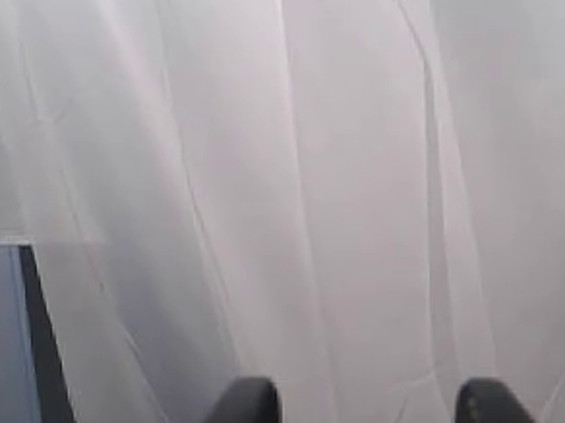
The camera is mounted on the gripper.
Tell me the distance from the viewpoint to the surface at <531, 8>. Measure in centimeters.
Approximately 77.4 centimeters.
How far away from the viewer does the surface at <47, 122> sit, in centimeters?
Approximately 91.7 centimeters.
In this picture, how far from the camera is the surface at <554, 45>, in centimeters?
Approximately 77.6 centimeters.
Tell me how far into the scene the surface at <372, 396> sits, measured from the camera. Measure in centimeters.
Approximately 86.9 centimeters.
Estimate the distance from the camera to the surface at <297, 298>. Measure in centimeters.
Approximately 86.6 centimeters.
Checking: how far is the surface at <372, 396> from the surface at <531, 8>, in centimeters?
Approximately 37.2 centimeters.
What's the camera's distance to the surface at <540, 219>, in centimeters?
Approximately 80.4 centimeters.
